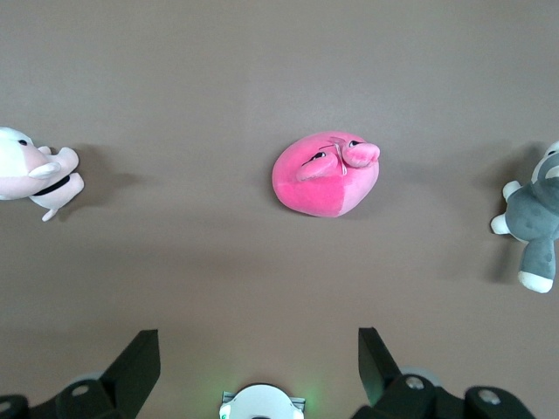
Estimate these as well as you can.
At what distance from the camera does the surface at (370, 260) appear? 70.8 centimetres
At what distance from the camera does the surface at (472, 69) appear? 64.8 centimetres
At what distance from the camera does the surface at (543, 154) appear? 67.1 centimetres
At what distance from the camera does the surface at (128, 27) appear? 63.4 centimetres
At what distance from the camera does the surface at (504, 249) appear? 70.4 centimetres
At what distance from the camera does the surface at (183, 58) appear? 64.5 centimetres
